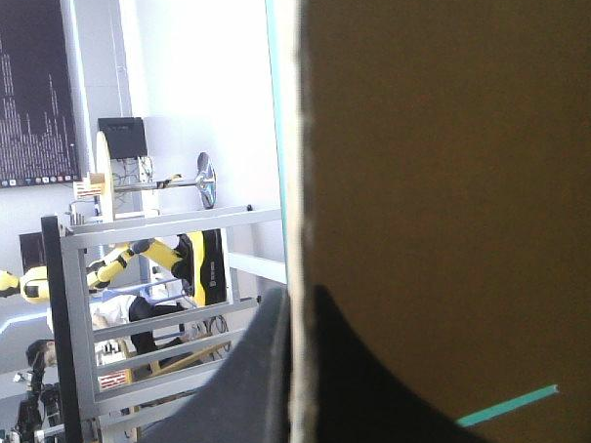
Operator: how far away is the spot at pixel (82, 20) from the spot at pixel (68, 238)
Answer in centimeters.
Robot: ~361.8 cm
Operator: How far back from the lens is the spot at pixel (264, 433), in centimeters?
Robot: ~6.3 cm
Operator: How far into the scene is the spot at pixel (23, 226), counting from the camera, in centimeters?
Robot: ~447.8 cm
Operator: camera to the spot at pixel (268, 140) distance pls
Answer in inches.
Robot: ~94.2 in
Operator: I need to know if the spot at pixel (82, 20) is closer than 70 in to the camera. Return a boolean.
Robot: false
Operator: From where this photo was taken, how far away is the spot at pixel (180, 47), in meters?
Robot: ~3.400 m
